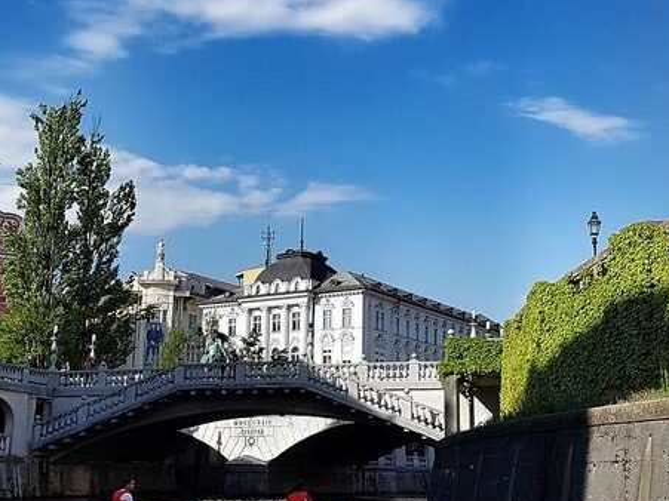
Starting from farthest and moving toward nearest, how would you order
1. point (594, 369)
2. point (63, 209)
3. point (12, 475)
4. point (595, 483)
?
point (63, 209), point (12, 475), point (594, 369), point (595, 483)

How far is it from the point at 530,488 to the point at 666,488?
231 inches

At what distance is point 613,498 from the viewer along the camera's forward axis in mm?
18362

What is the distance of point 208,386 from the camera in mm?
44273

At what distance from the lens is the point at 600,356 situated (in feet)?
86.3

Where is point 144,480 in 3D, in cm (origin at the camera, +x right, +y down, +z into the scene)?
(-1027, 1248, 5576)

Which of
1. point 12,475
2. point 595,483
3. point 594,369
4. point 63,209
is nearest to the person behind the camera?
point 595,483

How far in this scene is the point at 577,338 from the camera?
28.0 metres

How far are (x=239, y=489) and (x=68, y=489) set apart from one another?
562 inches

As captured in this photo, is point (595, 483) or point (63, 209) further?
point (63, 209)

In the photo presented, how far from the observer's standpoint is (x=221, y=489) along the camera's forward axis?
6159cm

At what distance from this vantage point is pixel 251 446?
2405 inches

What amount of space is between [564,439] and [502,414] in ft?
53.1

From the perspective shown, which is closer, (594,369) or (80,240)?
(594,369)

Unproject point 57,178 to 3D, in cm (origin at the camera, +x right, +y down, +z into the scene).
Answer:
(-1403, -363, 5214)

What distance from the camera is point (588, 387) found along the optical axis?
26.7 m

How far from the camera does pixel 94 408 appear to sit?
4542cm

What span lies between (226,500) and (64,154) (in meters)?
19.3

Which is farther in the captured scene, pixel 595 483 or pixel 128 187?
pixel 128 187

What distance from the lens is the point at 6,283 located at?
51.1 metres

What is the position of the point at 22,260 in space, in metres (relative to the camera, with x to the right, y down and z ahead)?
(-15.28, 0.48, 50.58)

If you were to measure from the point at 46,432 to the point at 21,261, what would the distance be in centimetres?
924

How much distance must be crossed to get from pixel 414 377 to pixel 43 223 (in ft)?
65.3
